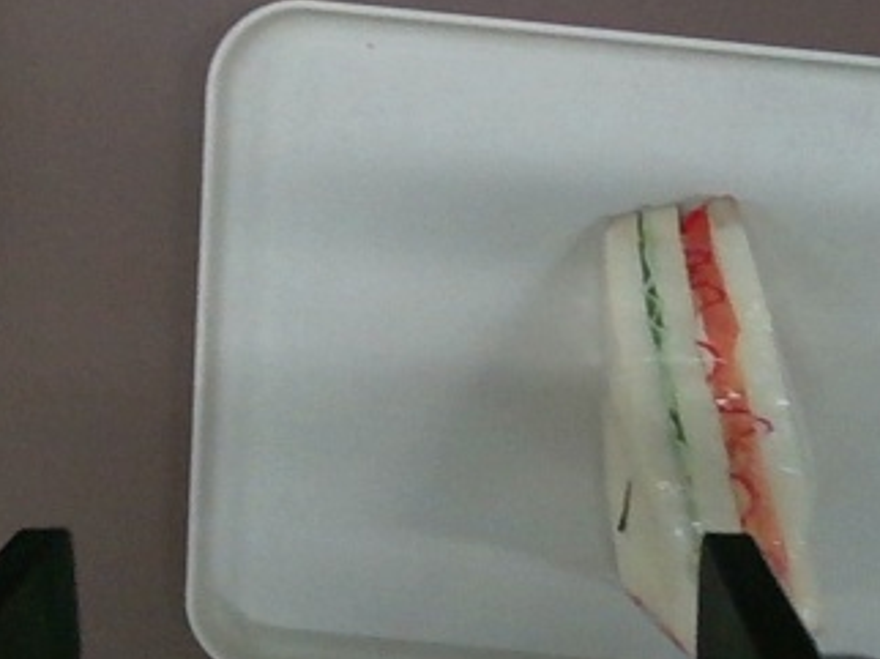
Operator: In 3D, how far are the fingertips from the sandwich at (700, 411)?
A: 4.3 inches B: 2.4 inches C: 7.6 inches
Robot: C: 7.6 inches
Operator: Side offset from my fingertips to the cream tray at (386, 247)?
Robot: Left by 0.7 inches
Operator: How far ahead of your fingertips is the cream tray at (386, 247), counting only the way the gripper faces?
A: 2.6 inches B: 1.4 inches C: 9.0 inches D: 4.8 inches
Robot: C: 9.0 inches
